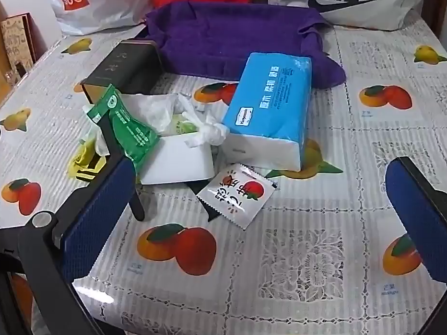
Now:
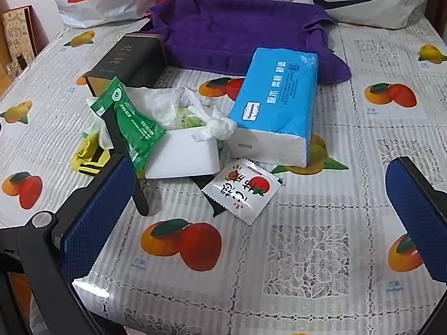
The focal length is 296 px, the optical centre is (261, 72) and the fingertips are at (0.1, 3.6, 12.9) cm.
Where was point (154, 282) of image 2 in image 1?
[150, 286]
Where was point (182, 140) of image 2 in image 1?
[176, 146]
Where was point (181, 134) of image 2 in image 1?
[175, 140]
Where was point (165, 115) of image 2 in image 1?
[159, 121]
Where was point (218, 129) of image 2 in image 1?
[211, 135]
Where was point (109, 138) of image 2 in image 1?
[105, 145]
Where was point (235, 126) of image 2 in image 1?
[228, 132]
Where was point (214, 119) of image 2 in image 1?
[207, 125]
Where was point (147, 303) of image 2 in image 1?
[143, 306]
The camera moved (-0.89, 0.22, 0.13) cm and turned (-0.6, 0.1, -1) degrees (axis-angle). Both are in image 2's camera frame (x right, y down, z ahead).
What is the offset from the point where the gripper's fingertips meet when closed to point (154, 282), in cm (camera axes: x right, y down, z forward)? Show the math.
Same point in image 1: (150, 286)
Lens distortion: too large to triangulate
Estimated depth ≈ 21.2 cm
Right of the camera ≈ -10.0 cm
Down from the camera ≈ 19.7 cm
From the fingertips = (right, down, depth) - fingertips = (-10.0, 19.7, 21.2) - (0.1, 3.6, 12.9) = (-10.1, 16.1, 8.3) cm
If I closed now, would that point be between the fingertips? no
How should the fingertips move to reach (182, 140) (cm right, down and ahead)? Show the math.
Same point in image 1: (176, 146)
Lens distortion: small
Corrected for the turn = (176, 146) rotated by (0.6, -0.1, 1) degrees = (174, 141)
Shift in x = 174 - 182 = -8 px, too small to triangulate
Estimated depth ≈ 29.4 cm
Right of the camera ≈ -8.2 cm
Down from the camera ≈ 7.1 cm
From the fingertips = (right, down, depth) - fingertips = (-8.2, 7.1, 29.4) - (0.1, 3.6, 12.9) = (-8.3, 3.5, 16.5) cm
If I closed now, would that point be between the fingertips? no
